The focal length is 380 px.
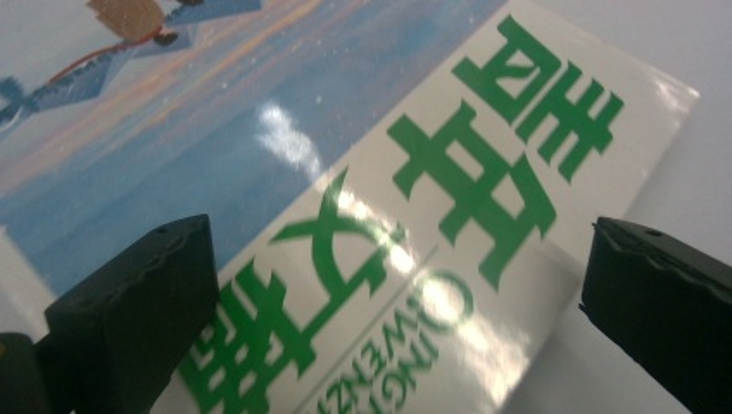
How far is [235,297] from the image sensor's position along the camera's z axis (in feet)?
0.299

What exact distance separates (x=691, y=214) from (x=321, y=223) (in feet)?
0.406

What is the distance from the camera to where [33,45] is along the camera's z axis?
0.494 feet

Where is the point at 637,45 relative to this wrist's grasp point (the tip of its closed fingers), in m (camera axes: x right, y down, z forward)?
(0.106, -0.077, 0.044)

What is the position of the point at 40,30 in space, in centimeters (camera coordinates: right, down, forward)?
(-13.4, -7.3, 15.4)

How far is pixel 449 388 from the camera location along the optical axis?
97mm

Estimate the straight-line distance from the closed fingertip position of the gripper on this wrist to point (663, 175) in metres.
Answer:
0.100

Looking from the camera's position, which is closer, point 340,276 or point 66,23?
point 340,276

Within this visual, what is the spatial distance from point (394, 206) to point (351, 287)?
34mm

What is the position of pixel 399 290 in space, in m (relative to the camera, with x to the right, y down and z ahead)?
(0.009, 0.021, 0.093)

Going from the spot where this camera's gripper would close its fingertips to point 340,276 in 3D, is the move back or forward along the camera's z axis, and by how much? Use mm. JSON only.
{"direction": "back", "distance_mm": 20}

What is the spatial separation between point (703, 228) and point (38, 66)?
9.81 inches

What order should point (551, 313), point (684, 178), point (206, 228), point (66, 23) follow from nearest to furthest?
1. point (206, 228)
2. point (551, 313)
3. point (684, 178)
4. point (66, 23)

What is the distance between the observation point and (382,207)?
116mm

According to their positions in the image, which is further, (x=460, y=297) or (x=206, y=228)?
(x=460, y=297)

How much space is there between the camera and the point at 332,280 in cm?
9.2

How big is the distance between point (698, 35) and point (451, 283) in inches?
6.33

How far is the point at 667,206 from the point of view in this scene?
12.6 centimetres

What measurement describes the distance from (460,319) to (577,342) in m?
0.039

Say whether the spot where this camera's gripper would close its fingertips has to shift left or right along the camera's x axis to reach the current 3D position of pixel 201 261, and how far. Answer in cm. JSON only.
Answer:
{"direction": "left", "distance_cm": 4.4}

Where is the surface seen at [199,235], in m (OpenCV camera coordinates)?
(-0.036, 0.006, 0.081)

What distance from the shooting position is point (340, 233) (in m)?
0.104

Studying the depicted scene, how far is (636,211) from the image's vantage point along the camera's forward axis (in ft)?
0.408

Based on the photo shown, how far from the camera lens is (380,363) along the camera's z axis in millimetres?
85

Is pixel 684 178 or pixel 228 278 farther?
pixel 684 178

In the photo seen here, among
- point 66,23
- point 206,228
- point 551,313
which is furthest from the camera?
point 66,23

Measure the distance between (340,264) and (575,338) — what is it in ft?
0.248
